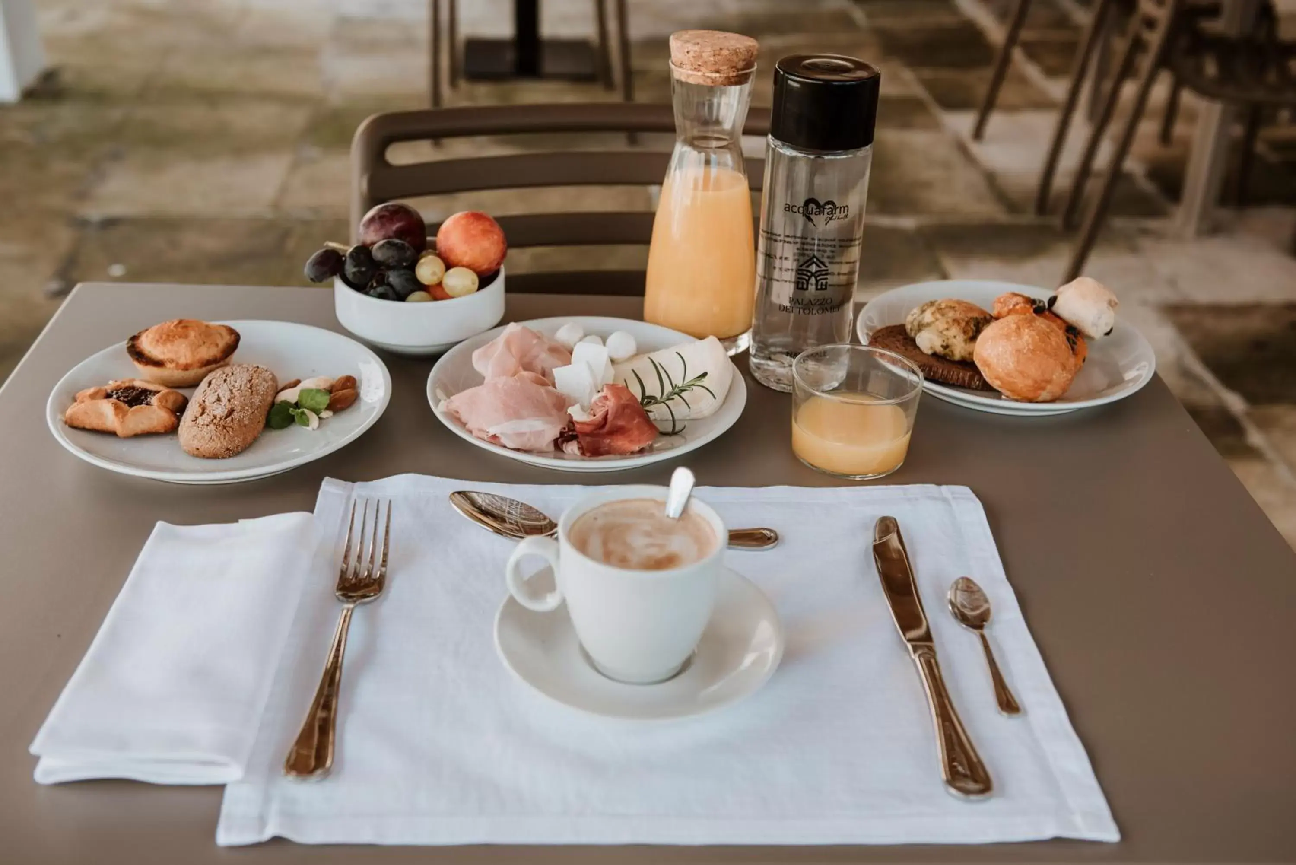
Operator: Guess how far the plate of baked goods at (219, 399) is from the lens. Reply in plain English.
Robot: About 45.4 inches.
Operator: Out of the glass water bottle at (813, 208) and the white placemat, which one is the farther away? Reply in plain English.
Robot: The glass water bottle, it's more distant.
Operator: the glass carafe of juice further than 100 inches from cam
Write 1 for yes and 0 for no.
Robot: 0
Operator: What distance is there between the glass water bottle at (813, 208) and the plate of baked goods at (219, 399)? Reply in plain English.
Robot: Best guess: 15.6 inches.
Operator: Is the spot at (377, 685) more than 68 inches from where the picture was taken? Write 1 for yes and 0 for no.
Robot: 0
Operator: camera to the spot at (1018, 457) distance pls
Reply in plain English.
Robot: The depth is 46.9 inches.
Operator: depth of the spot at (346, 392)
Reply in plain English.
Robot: Somewhere near 47.2 inches.
